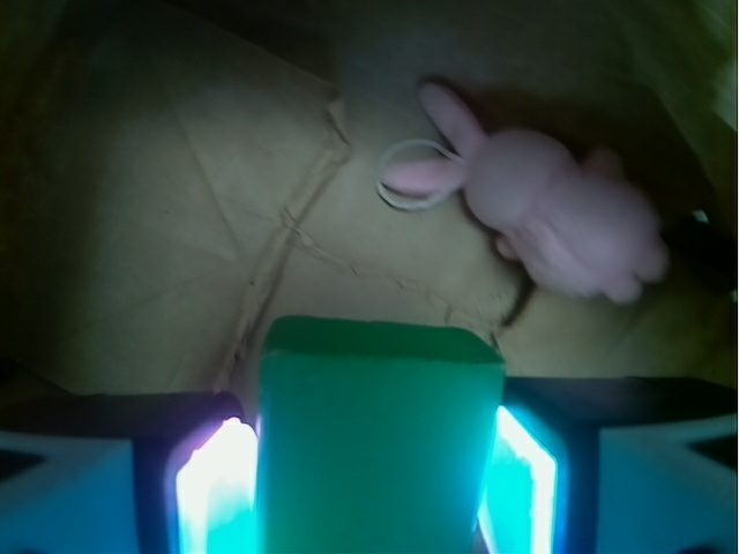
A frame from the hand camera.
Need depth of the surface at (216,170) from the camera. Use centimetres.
It's 14.4 cm away.

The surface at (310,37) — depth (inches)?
The surface at (310,37) sits about 5.5 in away.

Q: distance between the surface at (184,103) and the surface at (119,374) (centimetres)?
Best guess: 10.8 cm.

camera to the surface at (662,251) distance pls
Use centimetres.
Its depth is about 12.0 cm.

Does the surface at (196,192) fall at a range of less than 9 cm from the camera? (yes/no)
No.

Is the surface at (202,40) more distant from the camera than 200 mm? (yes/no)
No.

